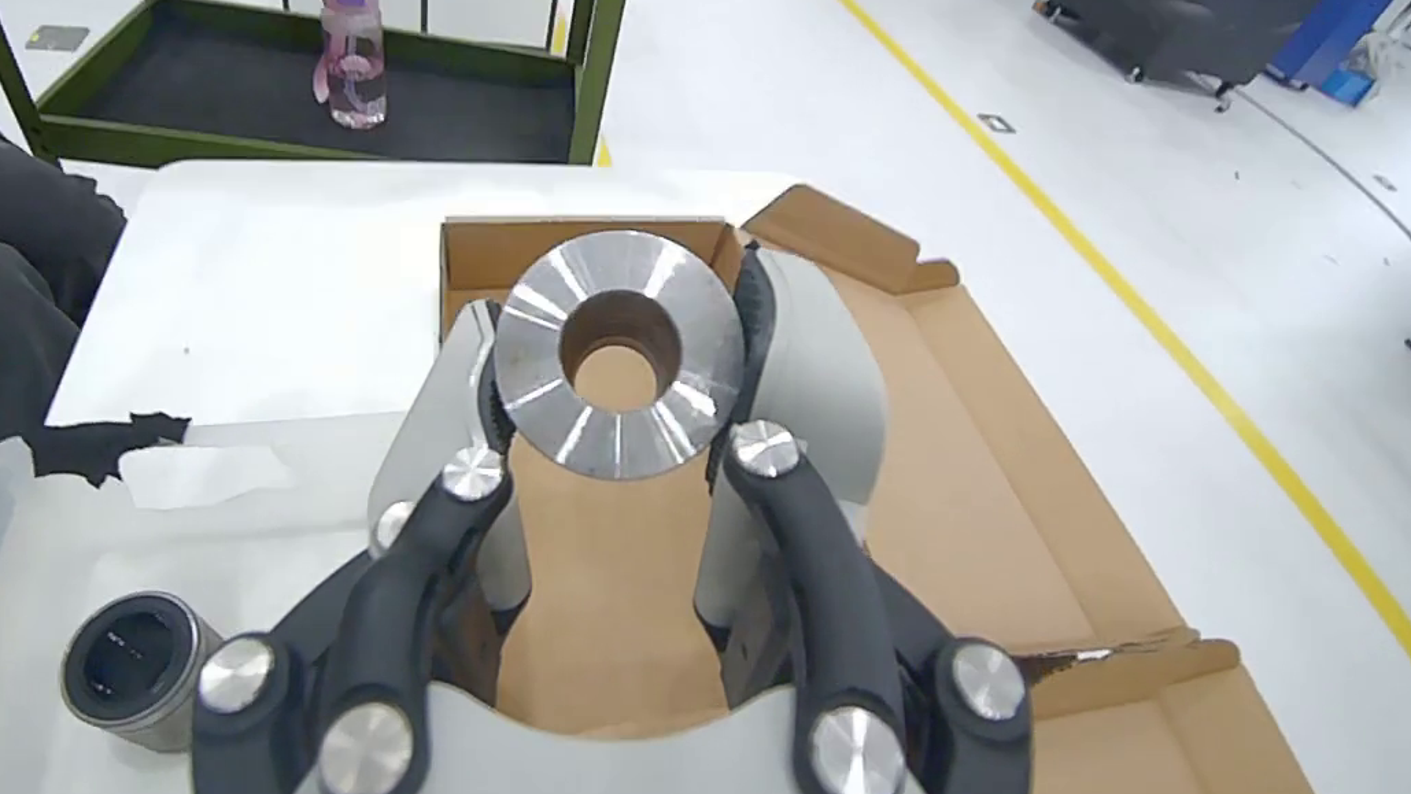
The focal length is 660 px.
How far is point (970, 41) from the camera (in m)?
2.830
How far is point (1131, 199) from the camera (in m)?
2.140
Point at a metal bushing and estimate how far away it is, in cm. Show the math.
Location: (130, 671)
Edge pixels: (116, 733), (158, 593)
Span in the image = √((158 − 116)² + (733 − 593)²) = 146 px
Actual span ≈ 5.3 cm
Distance from the camera = focal length × actual span ÷ span in the image = 660 × 5.3 ÷ 146 = 24.0 cm
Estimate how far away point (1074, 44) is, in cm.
315.8
